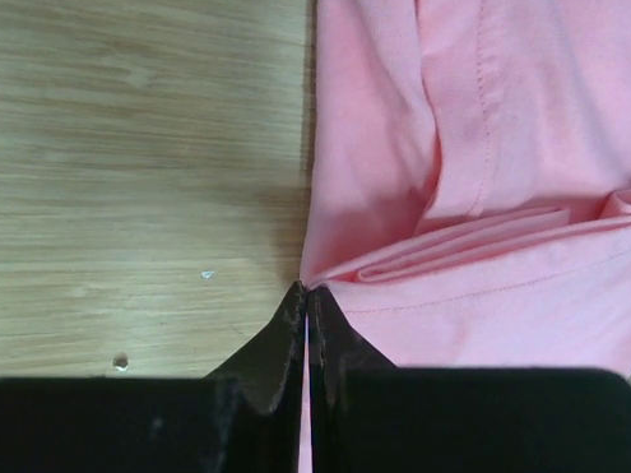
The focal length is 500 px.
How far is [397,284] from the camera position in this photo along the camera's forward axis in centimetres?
17.7

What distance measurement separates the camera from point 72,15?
11.2 centimetres

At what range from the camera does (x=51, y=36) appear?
4.44 inches

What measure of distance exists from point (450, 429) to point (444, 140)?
0.448ft

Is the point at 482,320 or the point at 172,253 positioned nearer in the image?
the point at 172,253

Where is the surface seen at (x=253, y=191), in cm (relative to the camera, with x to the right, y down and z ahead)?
(-1.9, -1.4, 15.7)

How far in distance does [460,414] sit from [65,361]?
6.96 inches

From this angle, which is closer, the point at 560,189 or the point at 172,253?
the point at 172,253

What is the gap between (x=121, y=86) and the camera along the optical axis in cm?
12.4

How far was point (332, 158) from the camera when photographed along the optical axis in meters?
0.15

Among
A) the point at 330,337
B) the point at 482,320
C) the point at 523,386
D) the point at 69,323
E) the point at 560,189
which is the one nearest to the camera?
the point at 523,386

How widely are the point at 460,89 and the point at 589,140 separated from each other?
0.06 m

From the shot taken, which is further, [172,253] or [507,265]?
[507,265]

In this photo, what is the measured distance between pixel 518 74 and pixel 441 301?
0.291ft

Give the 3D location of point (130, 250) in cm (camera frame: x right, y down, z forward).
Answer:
(-5.7, 0.4, 15.6)

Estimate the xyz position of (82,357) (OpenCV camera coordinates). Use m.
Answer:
(-0.083, 0.043, 0.178)

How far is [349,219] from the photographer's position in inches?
6.65

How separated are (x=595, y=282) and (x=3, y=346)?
244 mm

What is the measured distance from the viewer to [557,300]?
8.98 inches

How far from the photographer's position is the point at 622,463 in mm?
30

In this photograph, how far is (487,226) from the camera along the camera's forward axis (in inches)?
7.14

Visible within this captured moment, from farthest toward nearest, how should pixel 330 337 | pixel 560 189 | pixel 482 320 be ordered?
pixel 482 320 → pixel 560 189 → pixel 330 337

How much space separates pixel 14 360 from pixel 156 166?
0.288ft
